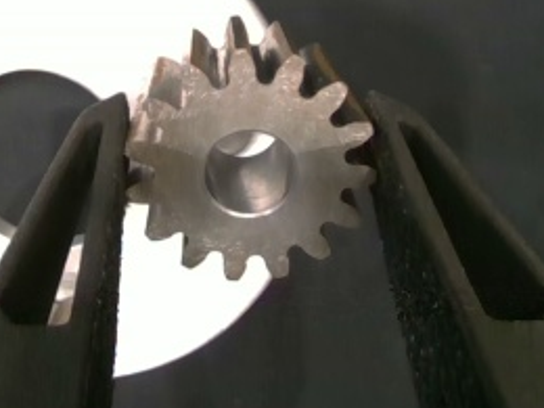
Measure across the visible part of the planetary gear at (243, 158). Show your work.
Real size ≈ 3.7 cm
Edge pixels: (153, 76), (320, 227)
Size in the image = sqrt((320 - 153)^2 + (227 - 76)^2) = 225 px
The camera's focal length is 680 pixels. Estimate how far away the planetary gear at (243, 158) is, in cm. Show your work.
Distance = focal length * real size / size in the image = 680 * 3.7 / 225 = 11.2 cm
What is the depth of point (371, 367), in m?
0.198
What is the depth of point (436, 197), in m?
0.098
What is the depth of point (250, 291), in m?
0.185
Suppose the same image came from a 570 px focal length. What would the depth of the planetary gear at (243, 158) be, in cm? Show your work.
Distance = focal length * real size / size in the image = 570 * 3.7 / 225 = 9.4 cm
